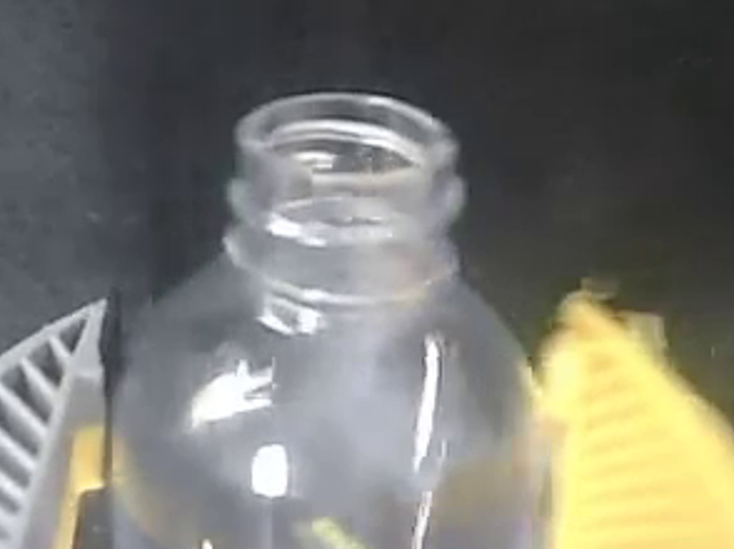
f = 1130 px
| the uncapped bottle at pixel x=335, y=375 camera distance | 0.111m |
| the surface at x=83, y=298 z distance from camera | 0.138m |
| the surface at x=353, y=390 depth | 0.110m |
